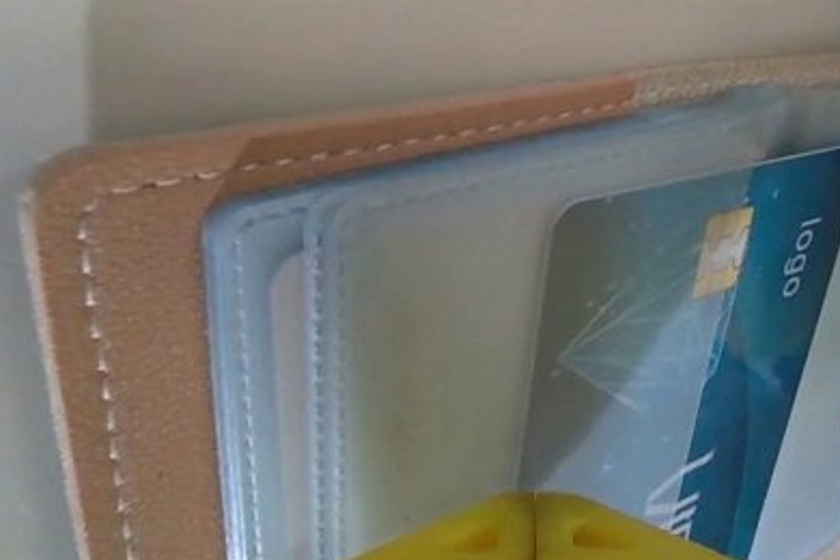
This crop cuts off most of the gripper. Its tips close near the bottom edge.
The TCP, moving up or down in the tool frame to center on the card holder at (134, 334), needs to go 0.034 meters up.
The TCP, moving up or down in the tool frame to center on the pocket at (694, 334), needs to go 0.015 meters up.
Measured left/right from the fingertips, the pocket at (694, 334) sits 0.019 meters right.
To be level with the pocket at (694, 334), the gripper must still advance 0.018 meters.
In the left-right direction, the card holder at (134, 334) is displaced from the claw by 0.033 meters left.
